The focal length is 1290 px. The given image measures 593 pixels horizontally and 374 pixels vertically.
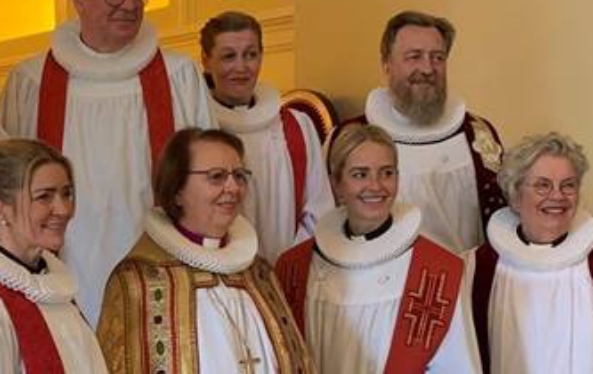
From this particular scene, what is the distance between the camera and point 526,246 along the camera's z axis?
3.44 m

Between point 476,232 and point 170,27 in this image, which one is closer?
point 476,232

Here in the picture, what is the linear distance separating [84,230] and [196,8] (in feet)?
11.4

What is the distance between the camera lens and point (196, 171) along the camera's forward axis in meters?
2.93

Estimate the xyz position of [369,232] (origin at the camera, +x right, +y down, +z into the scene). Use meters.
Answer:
(0.18, 0.11, 3.28)

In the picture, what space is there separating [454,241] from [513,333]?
0.44 m

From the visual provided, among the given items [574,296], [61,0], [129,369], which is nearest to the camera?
[129,369]

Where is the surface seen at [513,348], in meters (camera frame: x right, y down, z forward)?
(0.57, 0.42, 3.43)

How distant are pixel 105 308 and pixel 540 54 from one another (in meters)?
1.94

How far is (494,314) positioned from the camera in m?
3.46

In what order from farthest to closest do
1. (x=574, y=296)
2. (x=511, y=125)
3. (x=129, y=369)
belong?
(x=511, y=125), (x=574, y=296), (x=129, y=369)

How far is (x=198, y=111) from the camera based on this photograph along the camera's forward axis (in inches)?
142

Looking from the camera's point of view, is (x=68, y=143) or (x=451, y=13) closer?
(x=68, y=143)

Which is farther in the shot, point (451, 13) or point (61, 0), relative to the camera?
point (61, 0)

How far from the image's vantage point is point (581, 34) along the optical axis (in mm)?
4138

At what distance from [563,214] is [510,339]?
13.9 inches

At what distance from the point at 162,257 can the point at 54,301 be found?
0.38 metres

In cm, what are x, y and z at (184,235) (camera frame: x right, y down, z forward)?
(-26, 11, 294)

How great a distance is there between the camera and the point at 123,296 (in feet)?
9.51

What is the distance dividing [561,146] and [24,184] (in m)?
1.49

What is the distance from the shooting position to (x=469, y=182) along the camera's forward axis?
379 centimetres

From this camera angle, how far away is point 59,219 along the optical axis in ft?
8.61

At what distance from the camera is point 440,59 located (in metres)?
3.72
